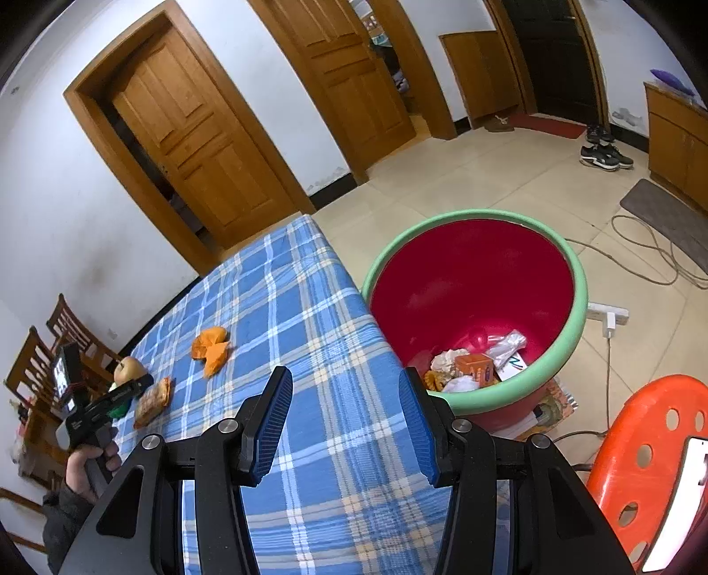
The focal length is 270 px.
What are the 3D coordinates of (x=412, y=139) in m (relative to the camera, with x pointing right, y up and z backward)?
(0.587, 1.499, -2.137)

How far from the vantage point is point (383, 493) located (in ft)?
0.48

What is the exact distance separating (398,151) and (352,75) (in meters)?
0.77

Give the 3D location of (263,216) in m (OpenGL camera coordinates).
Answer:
(-0.666, 0.682, -2.021)

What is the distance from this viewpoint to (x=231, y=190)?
1842mm

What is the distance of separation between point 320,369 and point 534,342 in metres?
0.34

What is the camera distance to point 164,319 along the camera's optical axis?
491 mm

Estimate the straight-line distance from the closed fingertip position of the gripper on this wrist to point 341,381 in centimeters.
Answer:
9.6

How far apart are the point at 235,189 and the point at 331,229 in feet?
2.98

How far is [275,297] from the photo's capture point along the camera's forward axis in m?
0.35

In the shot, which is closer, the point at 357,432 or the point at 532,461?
the point at 532,461

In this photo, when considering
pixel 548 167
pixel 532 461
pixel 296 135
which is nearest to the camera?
pixel 532 461

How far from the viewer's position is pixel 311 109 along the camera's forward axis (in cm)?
142.1

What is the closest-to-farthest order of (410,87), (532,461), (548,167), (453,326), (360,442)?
(532,461) < (360,442) < (453,326) < (548,167) < (410,87)

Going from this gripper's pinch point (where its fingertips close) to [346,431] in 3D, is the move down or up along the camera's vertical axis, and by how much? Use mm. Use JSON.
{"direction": "down", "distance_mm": 60}

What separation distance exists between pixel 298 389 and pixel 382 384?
0.08 m

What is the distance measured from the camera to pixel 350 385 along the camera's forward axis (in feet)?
0.70

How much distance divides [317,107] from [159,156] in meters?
1.29

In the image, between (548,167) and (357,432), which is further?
(548,167)

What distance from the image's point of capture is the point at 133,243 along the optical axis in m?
1.47

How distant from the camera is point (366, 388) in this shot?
0.676ft

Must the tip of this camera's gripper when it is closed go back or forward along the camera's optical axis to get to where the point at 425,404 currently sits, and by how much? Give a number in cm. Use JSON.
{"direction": "back", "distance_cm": 4.1}

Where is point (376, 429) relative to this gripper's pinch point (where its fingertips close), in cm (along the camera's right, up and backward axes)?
(1.9, -5.4, -5.0)

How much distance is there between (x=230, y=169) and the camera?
1719 mm

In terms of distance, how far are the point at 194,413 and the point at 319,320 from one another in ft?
0.64

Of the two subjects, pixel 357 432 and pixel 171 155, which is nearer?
pixel 357 432

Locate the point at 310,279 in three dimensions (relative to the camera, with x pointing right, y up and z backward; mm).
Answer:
(-46, 29, -337)
